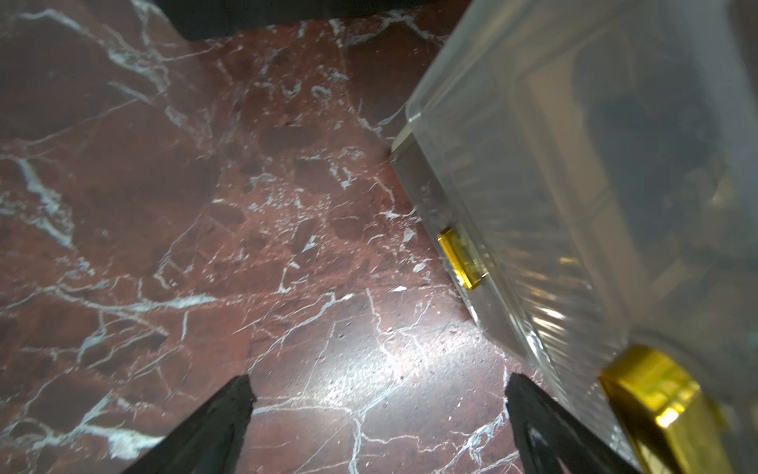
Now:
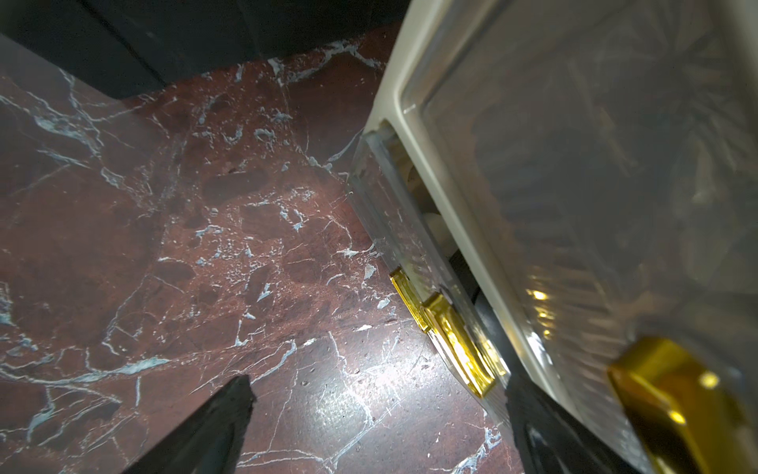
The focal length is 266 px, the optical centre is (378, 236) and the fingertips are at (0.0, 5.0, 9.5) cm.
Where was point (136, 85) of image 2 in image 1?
[211, 29]
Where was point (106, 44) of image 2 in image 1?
out of view
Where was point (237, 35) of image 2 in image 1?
out of view
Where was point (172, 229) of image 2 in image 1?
[228, 173]
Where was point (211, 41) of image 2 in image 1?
out of view
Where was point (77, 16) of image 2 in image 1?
out of view
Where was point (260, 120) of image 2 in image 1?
[318, 77]
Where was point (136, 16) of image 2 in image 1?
out of view
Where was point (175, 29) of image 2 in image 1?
out of view
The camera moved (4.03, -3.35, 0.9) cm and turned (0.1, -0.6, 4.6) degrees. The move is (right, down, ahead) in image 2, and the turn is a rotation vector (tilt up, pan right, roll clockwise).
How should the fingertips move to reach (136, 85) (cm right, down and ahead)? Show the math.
Same point in image 1: (211, 29)
Lens distortion: small
Corrected for the turn = (211, 29) rotated by (-0.1, 0.6, -4.6) degrees = (199, 45)
Parallax in x = 199 - 136 = 63 px
Pixels from centre = 199 - 378 = -179 px
Depth = (focal length * move right - pixels from centre * move ahead) / parallax = (266 * 4.03 - (-179) * 0.9) / 63 = (1071.98 - (-161.1)) / 63 = 1233.08 / 63 = 19.6 cm
Right of the camera: about -17.9 cm
Down from the camera: about -10.5 cm
Offset = (right, down, depth) - fingertips = (-17.9, -10.5, 19.6) - (0.0, 5.0, 9.5) = (-17.9, -15.5, 10.1) cm
Between the fingers? no
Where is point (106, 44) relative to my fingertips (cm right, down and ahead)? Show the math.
Same point in image 1: out of view, so can't triangulate
Depth by eye: about 15.2 cm
Right of the camera: about -15.6 cm
Down from the camera: about -10.3 cm
Offset = (right, down, depth) - fingertips = (-15.6, -10.3, 15.2) - (0.0, 5.0, 9.5) = (-15.6, -15.3, 5.7) cm
Between the fingers? no
